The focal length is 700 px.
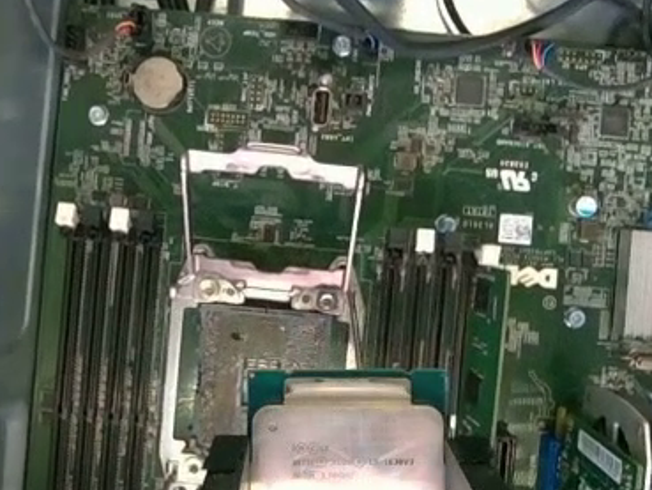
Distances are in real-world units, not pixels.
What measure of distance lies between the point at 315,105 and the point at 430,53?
4.8cm

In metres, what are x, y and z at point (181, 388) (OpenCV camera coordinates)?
(-0.057, 0.056, 0.278)

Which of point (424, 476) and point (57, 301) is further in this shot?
point (57, 301)

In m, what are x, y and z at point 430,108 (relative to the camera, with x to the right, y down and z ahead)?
(0.041, -0.054, 0.275)

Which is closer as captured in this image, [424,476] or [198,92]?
[424,476]

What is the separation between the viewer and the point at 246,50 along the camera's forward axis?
0.274 metres

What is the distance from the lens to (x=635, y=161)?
0.906 ft

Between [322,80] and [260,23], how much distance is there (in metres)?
0.037

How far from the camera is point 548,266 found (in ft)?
0.913

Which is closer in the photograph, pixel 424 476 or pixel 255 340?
pixel 424 476

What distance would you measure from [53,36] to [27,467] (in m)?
0.171

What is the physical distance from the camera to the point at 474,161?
27.6 centimetres

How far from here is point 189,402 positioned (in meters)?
0.278

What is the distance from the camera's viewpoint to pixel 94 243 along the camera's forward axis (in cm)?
27.2

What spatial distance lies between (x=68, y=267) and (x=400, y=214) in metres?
0.132

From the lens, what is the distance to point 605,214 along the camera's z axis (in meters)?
0.277

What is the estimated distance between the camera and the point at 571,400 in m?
0.281
